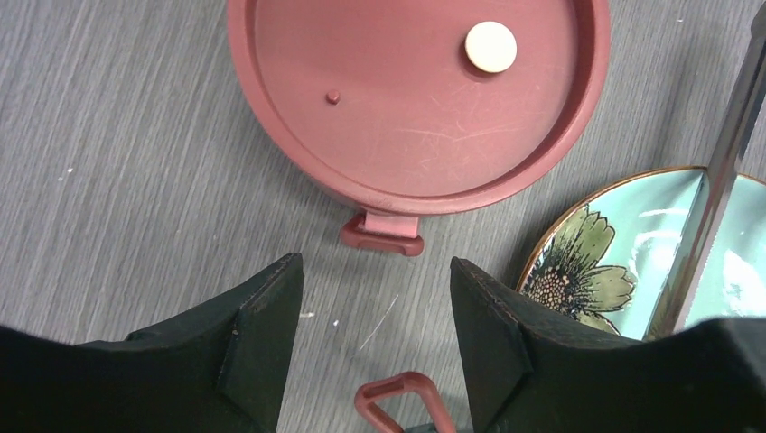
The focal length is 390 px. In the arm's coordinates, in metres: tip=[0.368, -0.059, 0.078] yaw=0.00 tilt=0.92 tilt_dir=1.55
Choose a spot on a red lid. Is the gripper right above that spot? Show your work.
Red lid: at (426, 135)
Going straight down, the gripper lands at: (374, 256)
Offset right in the picture ≈ 0.019 m
Offset up in the picture ≈ 0.051 m
Picture right, in the arm's axes = (cos(yaw), sin(yaw)) = (cos(0.00), sin(0.00)) = (1.000, 0.000)
Picture up, in the arm's axes = (-sin(yaw), cos(yaw)) = (0.000, 1.000)
Move = offset right × picture right + offset up × picture up = 0.019 × (1.000, 0.000) + 0.051 × (0.000, 1.000) = (0.019, 0.051) m
Target = tip + move = (0.368, -0.059) + (0.019, 0.051) = (0.387, -0.008) m
Distance to move = √(0.019² + 0.051²) = 0.054 m
Lined up (within 0.02 m)? 0.054 ≥ 0.02, so no
